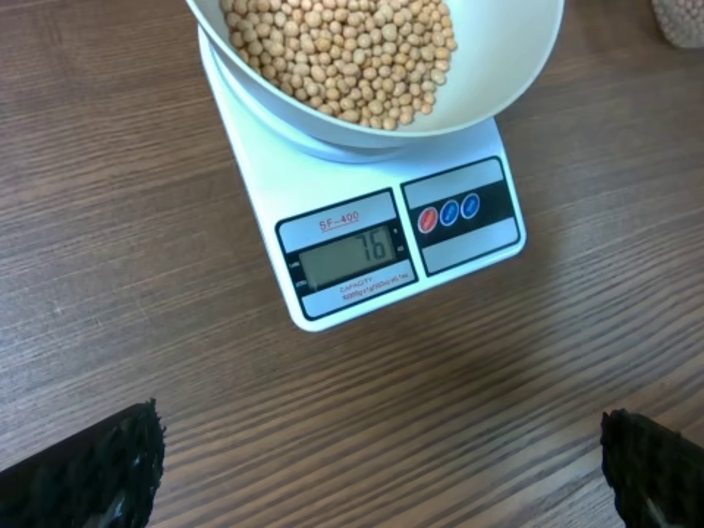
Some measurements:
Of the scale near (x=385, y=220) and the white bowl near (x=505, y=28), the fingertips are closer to the scale.
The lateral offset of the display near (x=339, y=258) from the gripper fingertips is 0.029 m to the left.
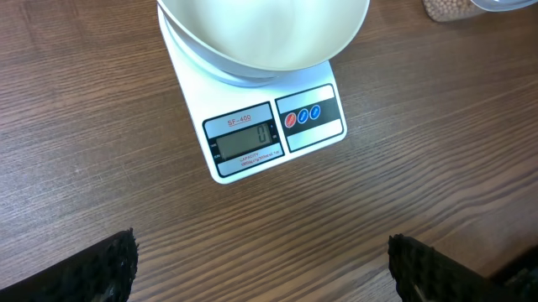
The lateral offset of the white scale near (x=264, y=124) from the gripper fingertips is 0.005 m to the left.
